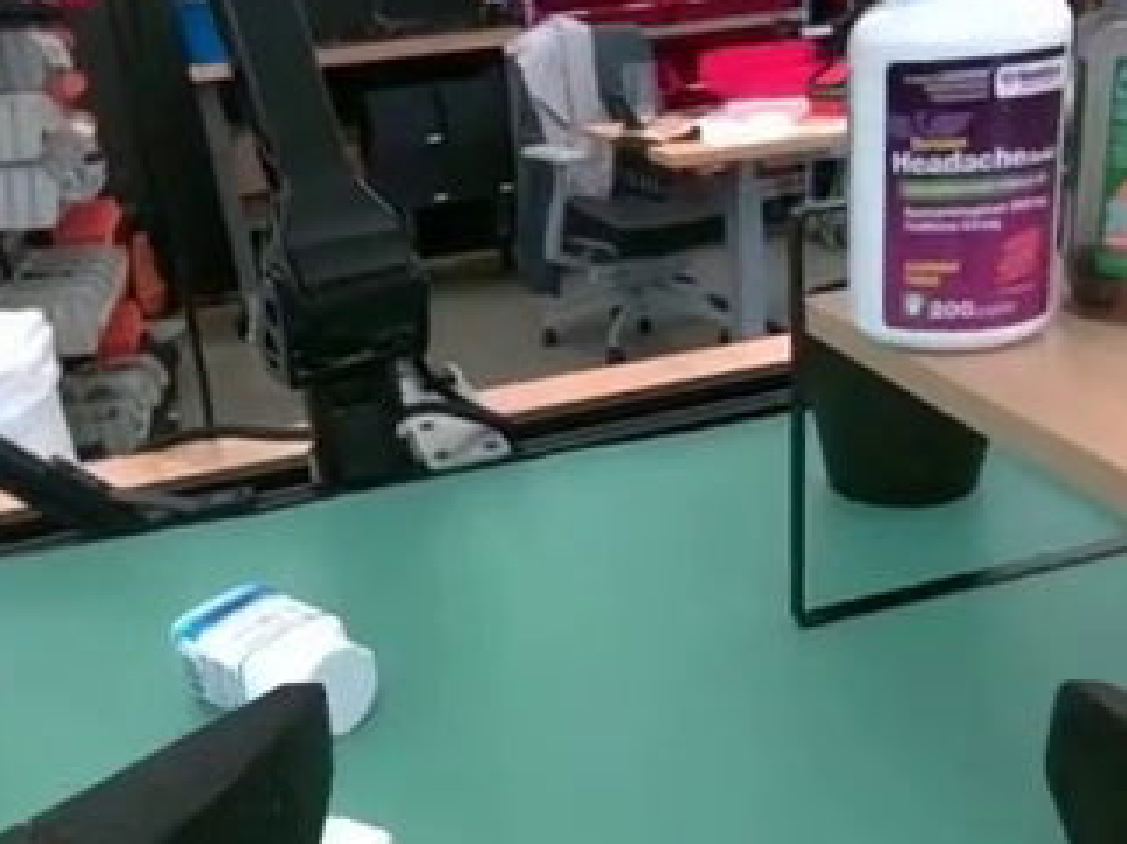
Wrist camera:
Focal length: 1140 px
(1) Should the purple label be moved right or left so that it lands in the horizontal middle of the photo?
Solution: left
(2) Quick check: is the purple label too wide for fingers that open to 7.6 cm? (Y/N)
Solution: N
